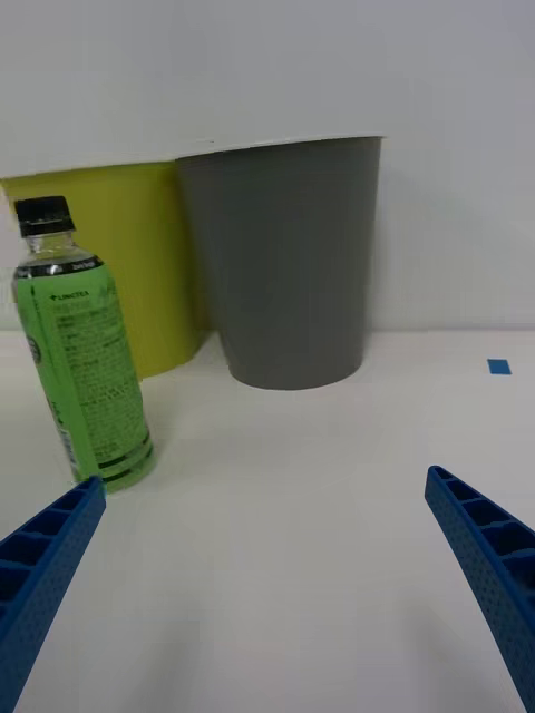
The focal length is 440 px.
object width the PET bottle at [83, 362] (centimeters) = 6.1
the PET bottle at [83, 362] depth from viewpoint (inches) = 11.2
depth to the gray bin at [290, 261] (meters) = 0.385
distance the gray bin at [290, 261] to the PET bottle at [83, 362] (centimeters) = 19.4
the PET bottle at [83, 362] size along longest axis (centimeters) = 20.4
